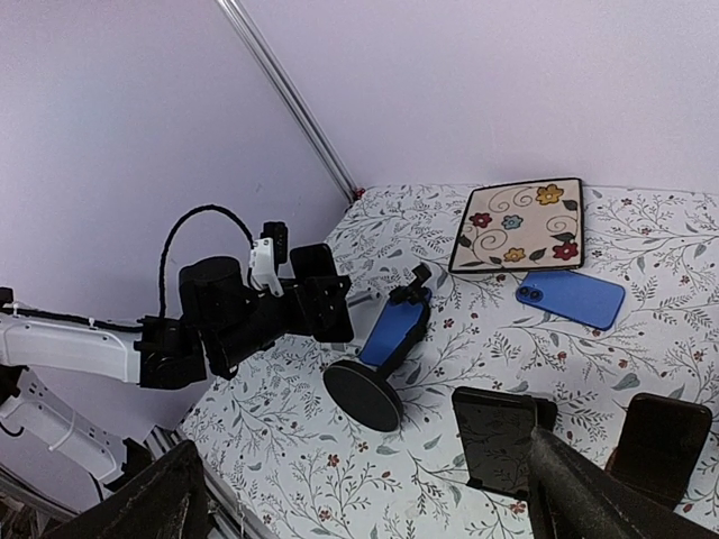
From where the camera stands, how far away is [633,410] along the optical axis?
226mm

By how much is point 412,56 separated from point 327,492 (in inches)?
27.01

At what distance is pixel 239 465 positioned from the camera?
522mm

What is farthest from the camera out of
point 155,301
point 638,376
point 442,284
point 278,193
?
point 278,193

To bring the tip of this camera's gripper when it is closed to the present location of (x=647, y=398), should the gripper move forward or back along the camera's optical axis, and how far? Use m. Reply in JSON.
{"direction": "forward", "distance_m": 0.123}

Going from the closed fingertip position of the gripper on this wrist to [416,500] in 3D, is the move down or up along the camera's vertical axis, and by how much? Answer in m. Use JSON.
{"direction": "down", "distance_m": 0.210}

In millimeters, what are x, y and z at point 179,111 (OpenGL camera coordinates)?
(-358, 307, -656)

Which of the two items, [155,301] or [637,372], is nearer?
[637,372]

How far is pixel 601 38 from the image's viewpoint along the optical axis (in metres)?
0.386

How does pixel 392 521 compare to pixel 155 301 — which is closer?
pixel 392 521

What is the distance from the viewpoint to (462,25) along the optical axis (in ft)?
1.629

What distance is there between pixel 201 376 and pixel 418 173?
613mm

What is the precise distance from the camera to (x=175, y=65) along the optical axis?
2.065ft

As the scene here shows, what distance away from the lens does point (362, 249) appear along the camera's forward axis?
76.8cm

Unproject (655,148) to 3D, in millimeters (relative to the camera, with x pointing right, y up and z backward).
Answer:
(451, 182, -447)

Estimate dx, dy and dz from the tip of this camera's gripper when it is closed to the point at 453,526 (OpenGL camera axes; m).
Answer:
(0.096, -0.221, -0.240)

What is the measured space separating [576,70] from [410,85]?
0.302m

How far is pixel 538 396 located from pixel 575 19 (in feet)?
1.621

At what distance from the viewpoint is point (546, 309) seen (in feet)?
1.511

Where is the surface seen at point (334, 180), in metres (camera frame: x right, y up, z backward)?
(-0.068, 0.222, -0.959)

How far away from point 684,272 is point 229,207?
32.05 inches

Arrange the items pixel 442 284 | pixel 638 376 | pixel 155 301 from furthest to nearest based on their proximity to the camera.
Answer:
pixel 155 301 → pixel 442 284 → pixel 638 376

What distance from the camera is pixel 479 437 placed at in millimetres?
299

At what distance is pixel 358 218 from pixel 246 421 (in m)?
0.498

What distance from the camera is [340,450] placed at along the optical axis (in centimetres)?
46.9

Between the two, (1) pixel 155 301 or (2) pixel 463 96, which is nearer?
(2) pixel 463 96

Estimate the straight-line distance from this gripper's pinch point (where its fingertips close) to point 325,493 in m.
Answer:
0.414
